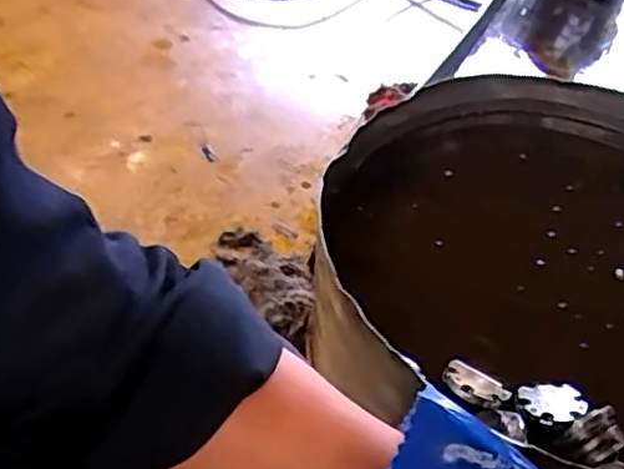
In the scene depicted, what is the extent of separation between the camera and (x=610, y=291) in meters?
0.661

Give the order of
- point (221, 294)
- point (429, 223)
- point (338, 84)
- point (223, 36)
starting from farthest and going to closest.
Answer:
point (223, 36) → point (338, 84) → point (429, 223) → point (221, 294)

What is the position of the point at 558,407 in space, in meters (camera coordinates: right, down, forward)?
(0.201, 0.140, 0.573)

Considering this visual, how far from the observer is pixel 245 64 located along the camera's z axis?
1.448 meters

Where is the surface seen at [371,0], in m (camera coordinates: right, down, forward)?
(0.132, -0.475, 1.608)

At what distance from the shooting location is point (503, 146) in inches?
31.62

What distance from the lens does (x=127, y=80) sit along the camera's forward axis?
1.356 m

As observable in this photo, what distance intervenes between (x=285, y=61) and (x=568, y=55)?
51.3 cm

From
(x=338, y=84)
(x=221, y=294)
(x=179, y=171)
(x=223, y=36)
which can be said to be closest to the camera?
(x=221, y=294)

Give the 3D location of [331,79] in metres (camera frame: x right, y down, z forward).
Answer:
(0.042, -0.267, 1.363)

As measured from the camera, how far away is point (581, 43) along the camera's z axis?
4.037 ft

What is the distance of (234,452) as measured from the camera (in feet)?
1.150

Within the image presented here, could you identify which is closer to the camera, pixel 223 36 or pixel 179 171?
pixel 179 171

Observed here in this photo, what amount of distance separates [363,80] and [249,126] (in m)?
0.226

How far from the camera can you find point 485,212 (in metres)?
0.733

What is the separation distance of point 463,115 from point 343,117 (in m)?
0.521

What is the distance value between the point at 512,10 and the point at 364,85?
0.956ft

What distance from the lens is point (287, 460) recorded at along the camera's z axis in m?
0.349

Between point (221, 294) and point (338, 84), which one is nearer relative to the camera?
point (221, 294)

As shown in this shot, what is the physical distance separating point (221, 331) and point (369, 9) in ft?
4.460

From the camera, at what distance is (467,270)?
684 millimetres

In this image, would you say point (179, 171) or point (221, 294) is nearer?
point (221, 294)

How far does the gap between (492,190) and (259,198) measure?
47.5 centimetres
